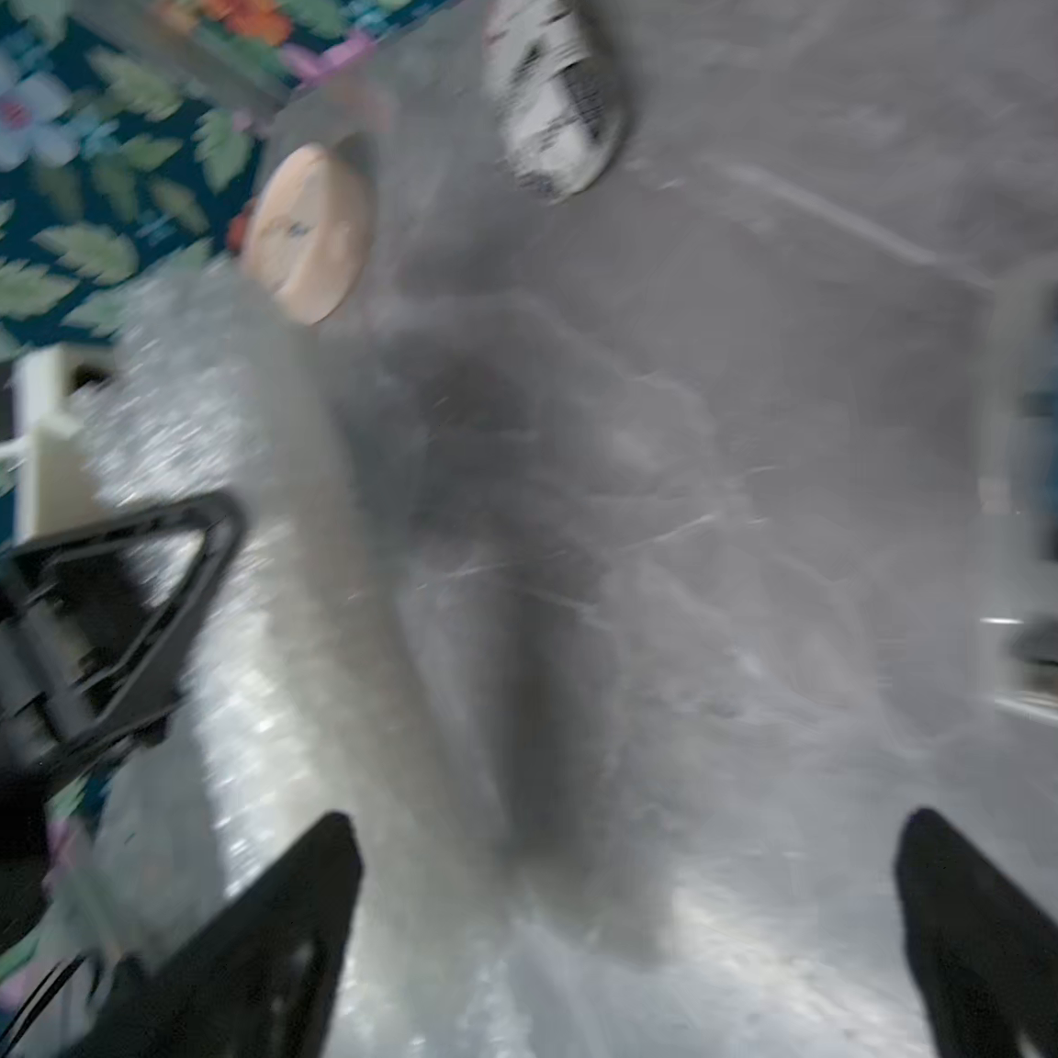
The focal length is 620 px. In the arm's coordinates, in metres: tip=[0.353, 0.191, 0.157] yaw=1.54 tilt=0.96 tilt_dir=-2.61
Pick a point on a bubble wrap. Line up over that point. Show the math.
Bubble wrap: at (310, 719)
Spot straight below the gripper: (873, 772)
Gap right in the picture ≈ -0.138 m
Gap up in the picture ≈ 0.013 m
Picture right, in the arm's axes = (cos(yaw), sin(yaw)) = (cos(1.54), sin(1.54)) = (0.031, 1.000)
Picture up, in the arm's axes = (-sin(yaw), cos(yaw)) = (-1.000, 0.031)
Move = gap right × picture right + gap up × picture up = -0.138 × (0.031, 1.000) + 0.013 × (-1.000, 0.031) = (-0.017, -0.138) m
New position = tip + move = (0.353, 0.191) + (-0.017, -0.138) = (0.336, 0.053) m
Distance to move = √((-0.017)² + (-0.138)²) = 0.139 m
Already lined up (within 0.02 m)? 0.139 ≥ 0.02, so no
